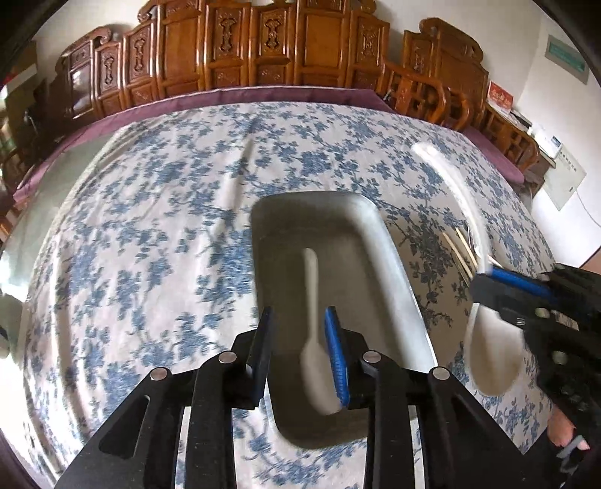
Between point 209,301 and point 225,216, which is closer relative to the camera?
point 209,301

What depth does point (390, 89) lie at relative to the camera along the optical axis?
843 mm

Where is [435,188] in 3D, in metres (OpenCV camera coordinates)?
(0.236, -0.118, 0.340)

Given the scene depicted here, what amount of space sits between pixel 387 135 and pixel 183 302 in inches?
19.15

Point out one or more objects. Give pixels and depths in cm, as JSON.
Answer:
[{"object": "small white spoon", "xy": [314, 335], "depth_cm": 18.9}, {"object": "grey rectangular tray", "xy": [379, 240], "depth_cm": 21.3}, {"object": "ladle", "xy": [488, 350], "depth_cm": 10.9}]

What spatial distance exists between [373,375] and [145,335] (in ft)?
0.674

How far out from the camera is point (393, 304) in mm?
200

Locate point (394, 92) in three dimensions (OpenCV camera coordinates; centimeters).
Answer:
(44.3, -76.4, 81.7)

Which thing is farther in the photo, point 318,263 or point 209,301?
point 318,263

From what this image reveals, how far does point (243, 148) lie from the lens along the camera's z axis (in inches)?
13.46

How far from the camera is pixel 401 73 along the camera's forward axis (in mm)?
715

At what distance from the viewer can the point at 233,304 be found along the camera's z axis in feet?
0.670

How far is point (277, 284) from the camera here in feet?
0.701

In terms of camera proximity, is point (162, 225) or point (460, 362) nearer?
point (460, 362)

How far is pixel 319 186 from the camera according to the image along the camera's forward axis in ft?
0.996

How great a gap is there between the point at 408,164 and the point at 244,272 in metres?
0.348

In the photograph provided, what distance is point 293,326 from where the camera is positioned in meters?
0.194

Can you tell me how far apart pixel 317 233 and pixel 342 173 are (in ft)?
0.433
